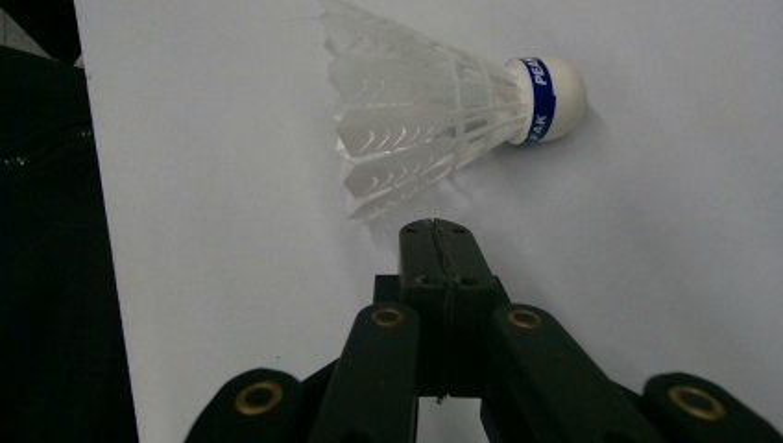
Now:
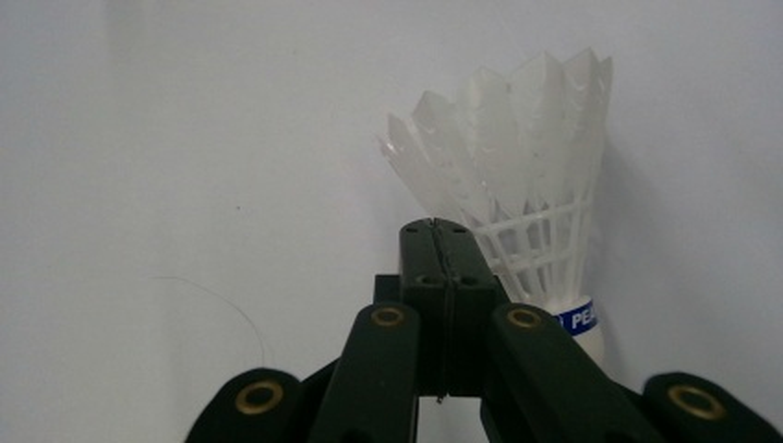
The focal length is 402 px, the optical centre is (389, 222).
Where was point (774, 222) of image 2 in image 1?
out of view
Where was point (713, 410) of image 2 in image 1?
on the gripper
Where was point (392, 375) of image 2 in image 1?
on the gripper
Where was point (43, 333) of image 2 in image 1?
[182, 75]
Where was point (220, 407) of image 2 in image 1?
on the gripper
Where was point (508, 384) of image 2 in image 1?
on the gripper
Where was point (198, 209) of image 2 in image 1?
out of view
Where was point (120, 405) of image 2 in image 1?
[259, 105]
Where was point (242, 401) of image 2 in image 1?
on the gripper
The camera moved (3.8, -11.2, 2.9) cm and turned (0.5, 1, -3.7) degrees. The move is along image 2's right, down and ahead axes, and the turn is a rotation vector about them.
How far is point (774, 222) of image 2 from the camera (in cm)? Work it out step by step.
Same point in image 1: out of view, so can't triangulate
Depth by eye ≈ 11.9 cm
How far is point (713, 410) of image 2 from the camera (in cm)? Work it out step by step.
Same point in image 1: it moves with the camera, so can't triangulate
Depth by eye ≈ 5.2 cm
